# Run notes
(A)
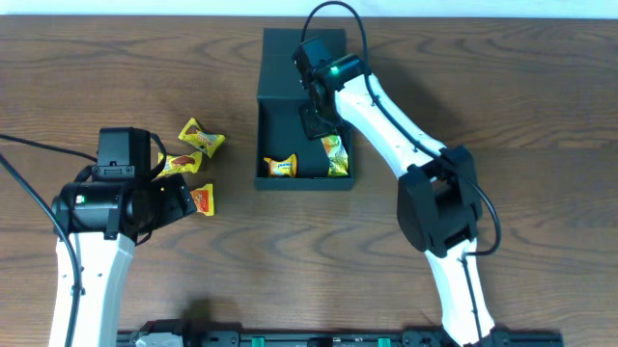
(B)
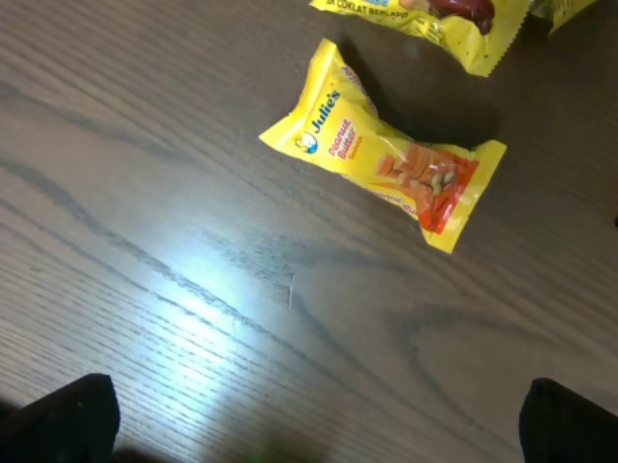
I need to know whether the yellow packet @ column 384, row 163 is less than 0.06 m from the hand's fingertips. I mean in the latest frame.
nope

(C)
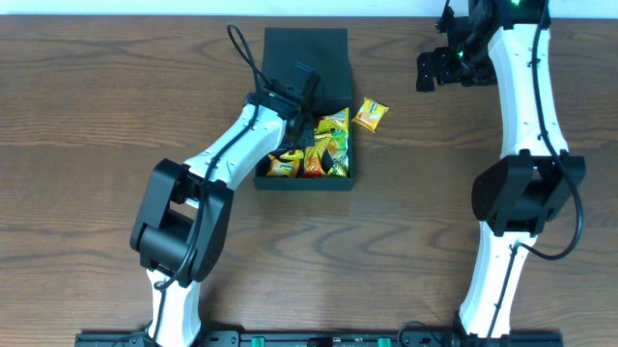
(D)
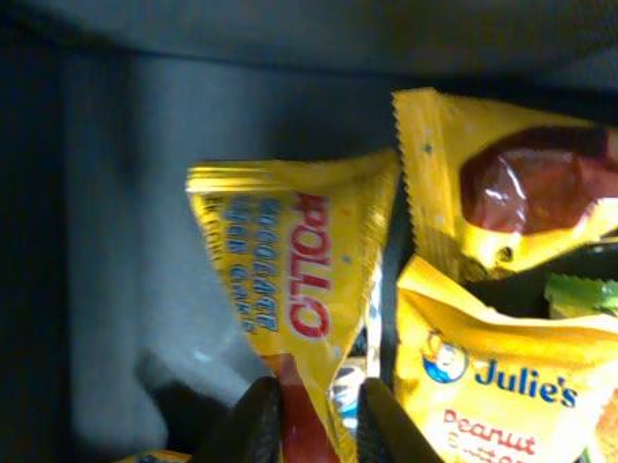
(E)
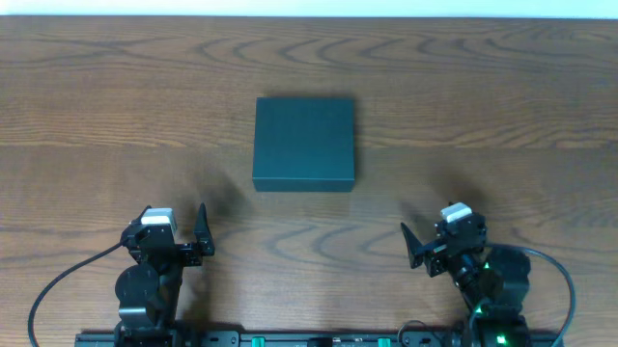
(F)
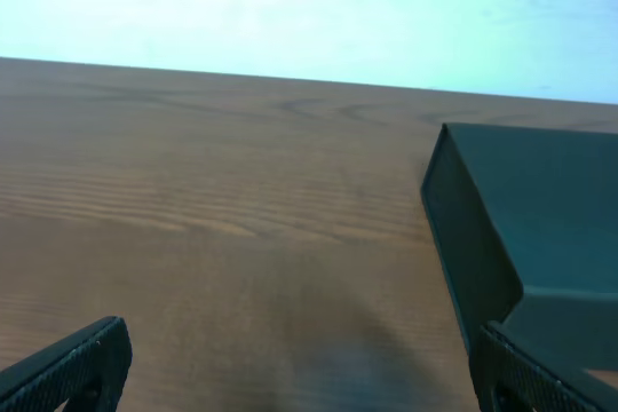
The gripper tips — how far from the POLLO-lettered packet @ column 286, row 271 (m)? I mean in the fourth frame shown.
Looks like 0.028 m.

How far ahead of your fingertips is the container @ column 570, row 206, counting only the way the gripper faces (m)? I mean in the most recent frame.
0.154 m forward.

